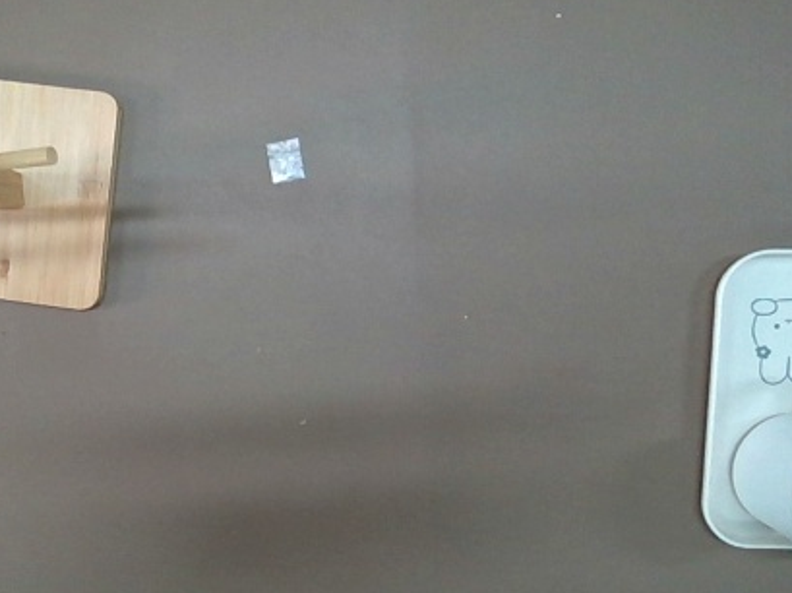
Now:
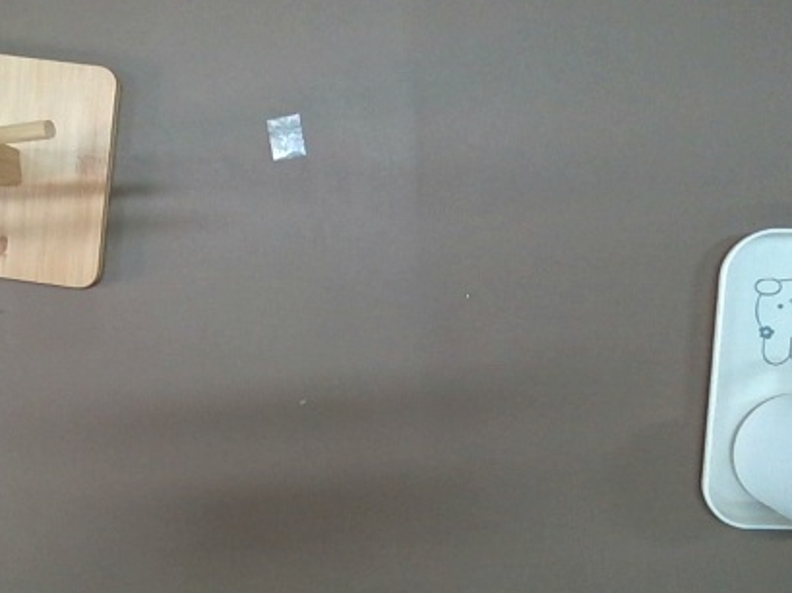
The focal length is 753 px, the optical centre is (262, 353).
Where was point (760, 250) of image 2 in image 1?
[755, 271]
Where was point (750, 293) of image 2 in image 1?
[746, 313]
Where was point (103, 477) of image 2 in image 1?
[104, 498]
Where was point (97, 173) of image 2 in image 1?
[99, 196]
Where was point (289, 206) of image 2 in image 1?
[288, 228]
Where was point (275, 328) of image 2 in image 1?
[275, 349]
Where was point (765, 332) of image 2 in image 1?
[762, 352]
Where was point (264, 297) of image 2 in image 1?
[264, 318]
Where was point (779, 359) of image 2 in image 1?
[776, 379]
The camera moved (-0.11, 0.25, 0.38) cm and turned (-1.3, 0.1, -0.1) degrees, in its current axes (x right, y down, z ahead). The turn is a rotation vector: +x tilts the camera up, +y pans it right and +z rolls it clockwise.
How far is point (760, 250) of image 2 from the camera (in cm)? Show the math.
In image 1: (755, 271)
Lens distortion: small
With the camera's turn undone = (755, 271) rotated by (1.3, -0.1, 0.1) degrees = (755, 255)
Shift in x = 755 - 760 = -5 px, too small to triangulate
Depth by eye ~ 53.0 cm
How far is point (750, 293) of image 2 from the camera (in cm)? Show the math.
In image 1: (746, 313)
Lens distortion: small
With the camera's turn undone = (746, 313) rotated by (1.3, -0.1, 0.1) degrees = (745, 297)
Shift in x = 745 - 750 = -5 px, too small to triangulate
Depth by eye ~ 53.5 cm
